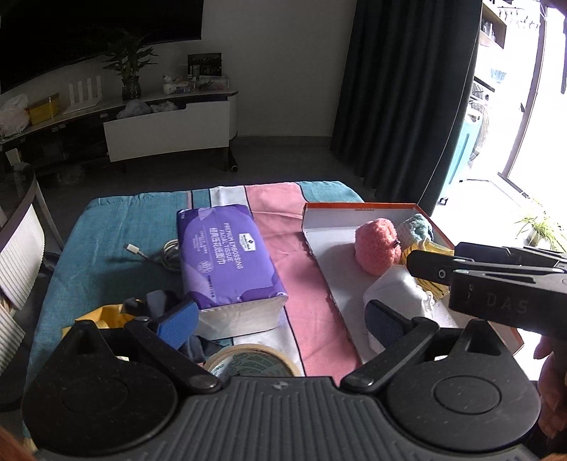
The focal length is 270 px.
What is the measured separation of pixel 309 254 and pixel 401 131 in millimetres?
983

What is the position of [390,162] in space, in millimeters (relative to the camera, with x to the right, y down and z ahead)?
(522, -383, 1159)

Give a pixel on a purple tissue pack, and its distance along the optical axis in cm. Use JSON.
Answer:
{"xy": [226, 262], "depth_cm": 26.1}

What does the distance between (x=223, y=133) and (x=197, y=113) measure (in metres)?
0.165

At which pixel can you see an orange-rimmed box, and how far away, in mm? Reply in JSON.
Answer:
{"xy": [358, 205], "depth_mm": 429}

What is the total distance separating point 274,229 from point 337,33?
160.8 cm

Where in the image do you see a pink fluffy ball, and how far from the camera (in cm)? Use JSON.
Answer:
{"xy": [377, 248], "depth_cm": 33.3}

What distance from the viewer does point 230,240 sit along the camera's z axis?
28.5 cm

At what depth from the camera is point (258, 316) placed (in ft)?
0.854

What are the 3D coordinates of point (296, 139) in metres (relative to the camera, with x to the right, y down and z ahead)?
(0.101, -0.711, 1.737)

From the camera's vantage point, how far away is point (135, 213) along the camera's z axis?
43.1cm

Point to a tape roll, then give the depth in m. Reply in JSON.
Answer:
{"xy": [248, 357], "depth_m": 0.230}

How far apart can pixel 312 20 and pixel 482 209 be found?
1727 millimetres

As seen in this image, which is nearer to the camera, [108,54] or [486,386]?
[486,386]

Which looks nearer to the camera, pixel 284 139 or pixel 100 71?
pixel 100 71

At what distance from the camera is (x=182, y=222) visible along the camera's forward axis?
295 millimetres

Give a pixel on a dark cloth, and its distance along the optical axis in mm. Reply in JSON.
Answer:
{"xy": [159, 301], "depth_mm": 230}

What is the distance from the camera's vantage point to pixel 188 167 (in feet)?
4.565

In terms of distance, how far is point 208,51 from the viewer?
3.866 feet

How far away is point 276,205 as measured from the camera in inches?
18.81

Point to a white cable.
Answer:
(134, 249)

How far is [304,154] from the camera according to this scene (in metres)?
1.655

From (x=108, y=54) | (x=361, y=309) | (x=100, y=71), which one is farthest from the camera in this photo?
(x=100, y=71)
